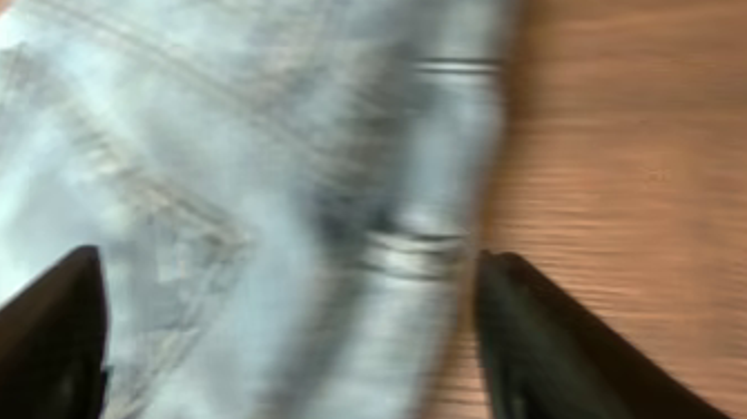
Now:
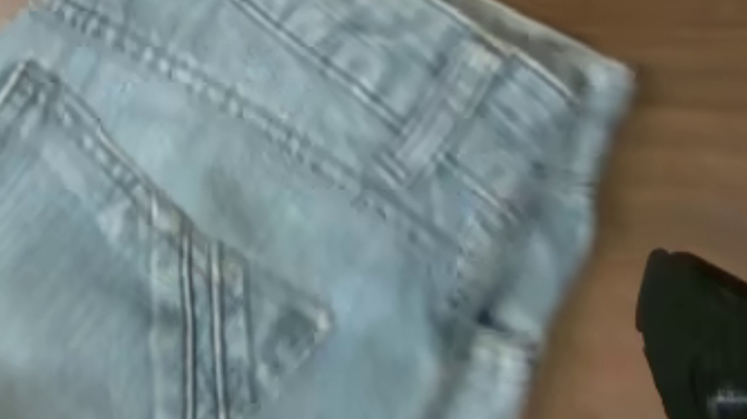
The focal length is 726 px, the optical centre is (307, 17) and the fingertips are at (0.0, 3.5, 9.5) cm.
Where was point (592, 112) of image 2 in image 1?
out of view
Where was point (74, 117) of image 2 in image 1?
[45, 89]
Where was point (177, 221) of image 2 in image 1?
[117, 165]
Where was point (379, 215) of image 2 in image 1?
[268, 129]
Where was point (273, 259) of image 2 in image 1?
[195, 187]
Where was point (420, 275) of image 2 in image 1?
[305, 180]
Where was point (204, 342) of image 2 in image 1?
[148, 270]
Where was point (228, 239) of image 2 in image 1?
[160, 175]
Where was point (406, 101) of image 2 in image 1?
[273, 15]
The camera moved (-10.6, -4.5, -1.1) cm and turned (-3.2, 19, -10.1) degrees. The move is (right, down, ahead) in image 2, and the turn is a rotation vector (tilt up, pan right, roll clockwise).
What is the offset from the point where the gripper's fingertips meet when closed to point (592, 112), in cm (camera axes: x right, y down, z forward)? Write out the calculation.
Same point in image 1: out of view, so can't triangulate
Depth ~ 21.4 cm
Right of the camera = (x - centre x) * depth / focal length = (592 - 307) * 21.4 / 726 = 8.4 cm
Down from the camera = (y - centre y) * depth / focal length = (112 - 17) * 21.4 / 726 = 2.8 cm
From the fingertips = (right, down, depth) - fingertips = (8.4, 2.8, 21.4) - (0.0, 3.5, 9.5) = (8.4, -0.7, 11.9) cm
Between the fingers? no
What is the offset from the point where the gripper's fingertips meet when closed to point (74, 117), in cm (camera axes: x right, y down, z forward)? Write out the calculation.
Same point in image 1: (45, 89)
Lens distortion: small
With the camera's turn undone = (45, 89) rotated by (3.2, -19, 10.1) degrees = (-283, -22)
Shift in x = -283 - 74 = -357 px
Pixels from centre = -283 - 307 = -590 px
Depth = (focal length * move right - pixels from centre * move ahead) / shift = (726 * (-10.6) - (-590) * (-1.1)) / (-357) = (-7695.6 - 649) / (-357) = -8344.6 / (-357) = 23.4 cm
Right of the camera = (x - centre x) * depth / focal length = (74 - 307) * 23.4 / 726 = -7.5 cm
Down from the camera = (y - centre y) * depth / focal length = (117 - 17) * 23.4 / 726 = 3.2 cm
From the fingertips = (right, down, depth) - fingertips = (-7.5, 3.2, 23.4) - (0.0, 3.5, 9.5) = (-7.5, -0.3, 13.9) cm
Between the fingers? no
